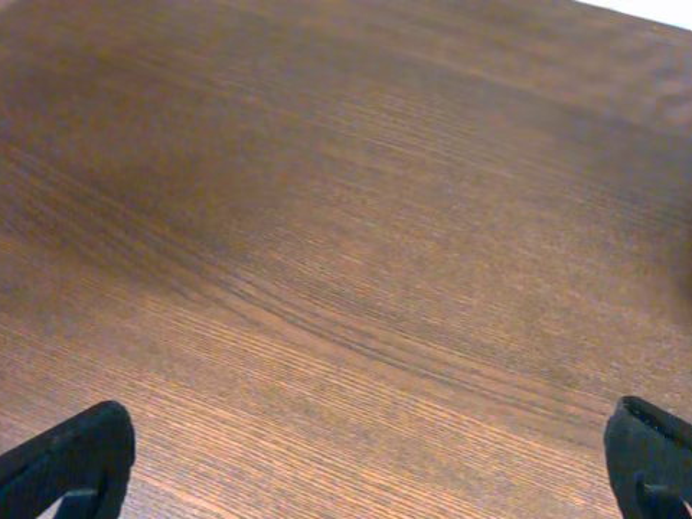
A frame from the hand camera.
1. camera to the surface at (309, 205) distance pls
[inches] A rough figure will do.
It's roughly 13 inches from the lens.
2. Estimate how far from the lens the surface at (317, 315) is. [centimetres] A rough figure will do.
Depth: 30 centimetres.
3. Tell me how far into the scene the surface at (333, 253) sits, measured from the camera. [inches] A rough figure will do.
Looks like 13 inches.
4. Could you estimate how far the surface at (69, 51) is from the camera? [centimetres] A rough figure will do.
Depth: 42 centimetres.
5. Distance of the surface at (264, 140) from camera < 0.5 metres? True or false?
true
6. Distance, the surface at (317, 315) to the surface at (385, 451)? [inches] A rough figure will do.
4 inches
